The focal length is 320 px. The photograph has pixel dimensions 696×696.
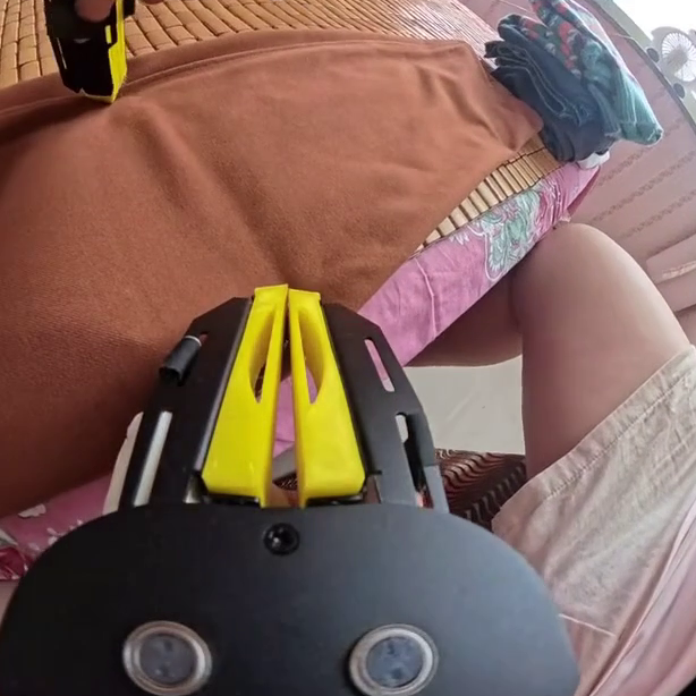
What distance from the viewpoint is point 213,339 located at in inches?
3.55

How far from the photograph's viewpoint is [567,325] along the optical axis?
11.52 inches

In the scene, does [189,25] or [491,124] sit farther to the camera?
[491,124]

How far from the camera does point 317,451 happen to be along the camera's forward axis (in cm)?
7.2

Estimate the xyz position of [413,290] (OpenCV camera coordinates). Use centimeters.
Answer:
(4.7, -3.9, 22.2)

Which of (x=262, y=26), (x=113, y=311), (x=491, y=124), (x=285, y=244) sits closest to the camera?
(x=113, y=311)

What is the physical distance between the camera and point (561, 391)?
27.5 centimetres

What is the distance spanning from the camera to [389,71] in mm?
263

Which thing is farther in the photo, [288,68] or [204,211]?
[288,68]

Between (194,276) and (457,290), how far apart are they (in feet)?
0.66

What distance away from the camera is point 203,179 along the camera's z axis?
0.489ft

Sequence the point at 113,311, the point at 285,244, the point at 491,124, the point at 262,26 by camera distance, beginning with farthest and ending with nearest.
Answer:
the point at 491,124, the point at 262,26, the point at 285,244, the point at 113,311

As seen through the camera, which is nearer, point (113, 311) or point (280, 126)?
point (113, 311)

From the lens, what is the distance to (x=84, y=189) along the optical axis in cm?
11.4

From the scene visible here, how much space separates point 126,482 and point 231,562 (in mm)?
31

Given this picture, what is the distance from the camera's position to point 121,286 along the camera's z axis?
120mm

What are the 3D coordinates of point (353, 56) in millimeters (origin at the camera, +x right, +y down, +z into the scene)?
(19, -300, 244)

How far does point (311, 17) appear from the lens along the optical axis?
258 mm

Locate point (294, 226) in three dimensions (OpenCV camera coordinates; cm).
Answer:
(-2.9, -6.8, 16.8)

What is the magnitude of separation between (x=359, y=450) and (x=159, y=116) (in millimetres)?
221

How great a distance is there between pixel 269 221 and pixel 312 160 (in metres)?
0.06

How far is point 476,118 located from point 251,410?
1.362 ft

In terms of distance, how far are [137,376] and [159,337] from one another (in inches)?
0.80
